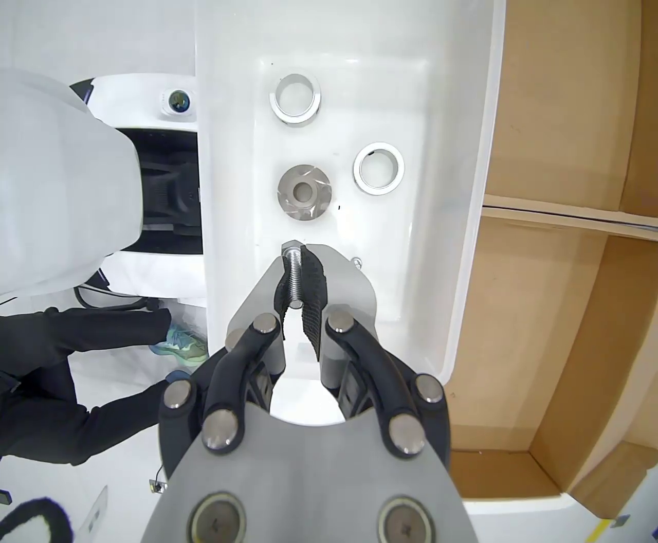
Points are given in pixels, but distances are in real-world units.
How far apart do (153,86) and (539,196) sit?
2.515 feet

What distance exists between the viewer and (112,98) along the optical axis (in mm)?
566

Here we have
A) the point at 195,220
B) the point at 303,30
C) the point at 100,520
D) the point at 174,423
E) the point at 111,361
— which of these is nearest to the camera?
the point at 174,423

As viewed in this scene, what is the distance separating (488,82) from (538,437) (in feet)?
1.405

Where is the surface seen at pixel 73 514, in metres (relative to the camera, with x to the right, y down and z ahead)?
(-1.786, 1.857, 1.578)

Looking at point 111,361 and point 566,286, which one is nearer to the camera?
point 566,286

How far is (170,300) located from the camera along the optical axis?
998 millimetres

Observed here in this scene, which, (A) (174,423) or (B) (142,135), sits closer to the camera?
(A) (174,423)

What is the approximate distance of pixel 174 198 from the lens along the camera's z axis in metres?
0.644

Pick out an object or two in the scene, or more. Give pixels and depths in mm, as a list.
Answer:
- white tray (473,205): 164 mm
- flanged hub (305,192): 242 mm

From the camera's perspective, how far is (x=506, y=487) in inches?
10.55

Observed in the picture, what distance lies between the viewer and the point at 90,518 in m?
1.534

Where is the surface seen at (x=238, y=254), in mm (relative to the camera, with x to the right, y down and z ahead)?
(-90, -11, 283)

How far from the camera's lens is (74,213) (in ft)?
0.753

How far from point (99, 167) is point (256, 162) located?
0.165 m

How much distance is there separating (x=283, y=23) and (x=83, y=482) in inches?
100.07

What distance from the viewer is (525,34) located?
0.208 metres

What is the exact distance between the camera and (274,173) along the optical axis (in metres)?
0.260
